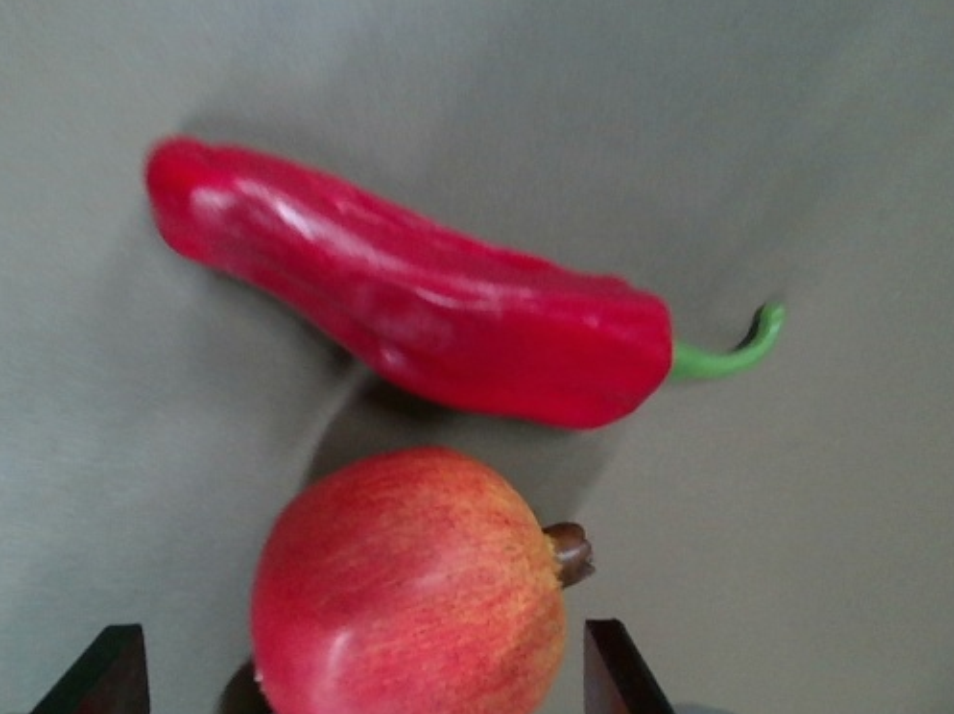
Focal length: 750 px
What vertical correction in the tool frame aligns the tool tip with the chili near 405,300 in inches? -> 2.9 inches up
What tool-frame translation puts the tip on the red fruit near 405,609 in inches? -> 0.3 inches right, then 0.3 inches up, then 0.2 inches back
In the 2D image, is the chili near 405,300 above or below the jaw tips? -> above
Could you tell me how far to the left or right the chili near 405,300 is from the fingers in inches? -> 0.3 inches right
